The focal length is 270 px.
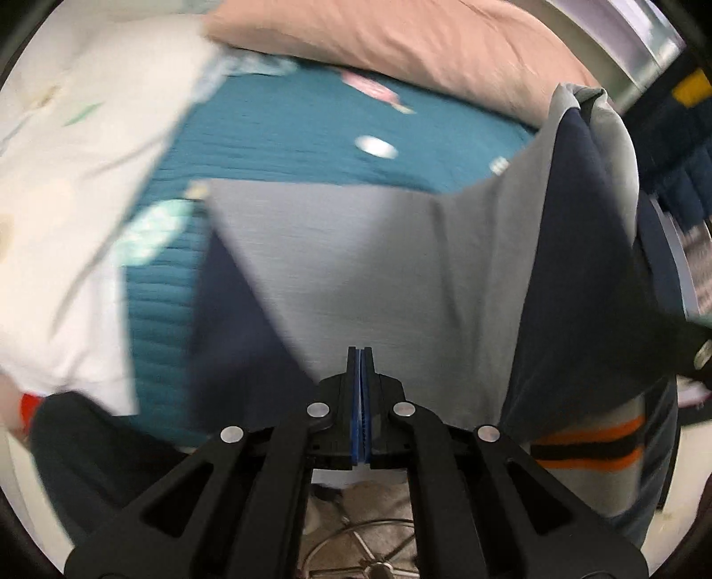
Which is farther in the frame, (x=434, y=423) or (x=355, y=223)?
(x=355, y=223)

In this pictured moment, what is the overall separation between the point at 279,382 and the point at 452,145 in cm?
37.4

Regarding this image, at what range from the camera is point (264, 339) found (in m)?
0.191

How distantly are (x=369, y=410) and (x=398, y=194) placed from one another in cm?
22.3

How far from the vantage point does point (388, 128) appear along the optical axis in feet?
1.081

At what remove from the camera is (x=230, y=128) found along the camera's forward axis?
10.82 inches

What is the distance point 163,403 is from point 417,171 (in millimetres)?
353

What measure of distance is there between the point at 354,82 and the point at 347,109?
0.093 metres

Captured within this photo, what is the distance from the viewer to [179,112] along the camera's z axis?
26.7cm

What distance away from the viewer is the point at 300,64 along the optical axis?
0.361 m

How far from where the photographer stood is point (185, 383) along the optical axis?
0.556 ft

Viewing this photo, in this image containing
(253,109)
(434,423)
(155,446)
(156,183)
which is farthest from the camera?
(253,109)

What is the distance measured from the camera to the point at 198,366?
6.91 inches

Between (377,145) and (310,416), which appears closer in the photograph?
(310,416)

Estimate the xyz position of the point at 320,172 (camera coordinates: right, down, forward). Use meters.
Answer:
(-0.040, -0.122, 0.272)

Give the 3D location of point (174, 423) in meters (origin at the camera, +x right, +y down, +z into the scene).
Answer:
(-0.141, 0.106, 0.157)

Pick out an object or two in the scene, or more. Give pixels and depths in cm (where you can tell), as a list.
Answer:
- orange-and-black striped hem [587,440]
- pink pillow [423,40]
- large grey garment [356,267]: 22.1 cm
- teal quilted bed cover [289,129]: 29.3 cm
- white printed duvet [75,200]

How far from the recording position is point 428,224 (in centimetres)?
24.7
